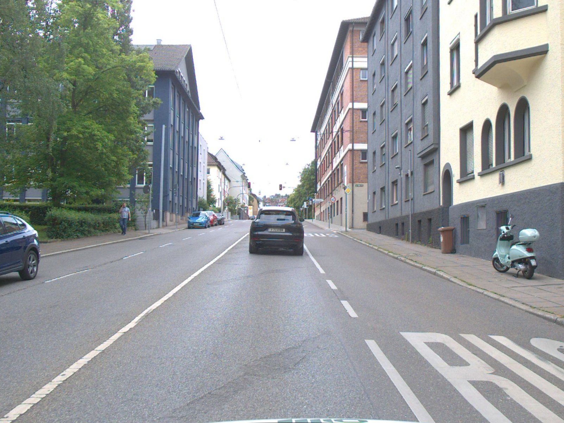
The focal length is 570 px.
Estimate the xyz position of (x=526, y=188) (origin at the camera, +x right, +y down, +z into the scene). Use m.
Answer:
(6.51, -0.59, 15.02)

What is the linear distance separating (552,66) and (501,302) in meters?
6.29

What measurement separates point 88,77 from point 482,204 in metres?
20.4

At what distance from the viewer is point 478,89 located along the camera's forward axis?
61.2 ft

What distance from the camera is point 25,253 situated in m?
12.8

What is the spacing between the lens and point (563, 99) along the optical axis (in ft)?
42.8

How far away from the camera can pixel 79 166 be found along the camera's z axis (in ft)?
111

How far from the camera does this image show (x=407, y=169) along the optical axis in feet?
95.6

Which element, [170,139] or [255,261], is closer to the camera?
[255,261]

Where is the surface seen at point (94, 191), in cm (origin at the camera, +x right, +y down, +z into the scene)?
(-1052, -109, 3225)

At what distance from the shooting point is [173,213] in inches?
2190

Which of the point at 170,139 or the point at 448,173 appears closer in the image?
the point at 448,173

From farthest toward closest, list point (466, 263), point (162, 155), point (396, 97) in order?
point (162, 155) → point (396, 97) → point (466, 263)

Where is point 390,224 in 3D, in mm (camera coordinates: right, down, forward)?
(6352, 716, 33161)

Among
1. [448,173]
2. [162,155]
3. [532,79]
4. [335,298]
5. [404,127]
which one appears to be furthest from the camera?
[162,155]

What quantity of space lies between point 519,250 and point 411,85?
17.2 metres

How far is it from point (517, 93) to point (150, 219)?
1651 inches

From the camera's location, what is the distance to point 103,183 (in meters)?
33.4

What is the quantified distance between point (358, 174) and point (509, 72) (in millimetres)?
38138

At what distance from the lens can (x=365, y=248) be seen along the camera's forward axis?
2548cm

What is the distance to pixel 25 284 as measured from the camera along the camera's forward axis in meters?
12.5

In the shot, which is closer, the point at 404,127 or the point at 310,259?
the point at 310,259

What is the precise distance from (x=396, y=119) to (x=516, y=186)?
1676 centimetres
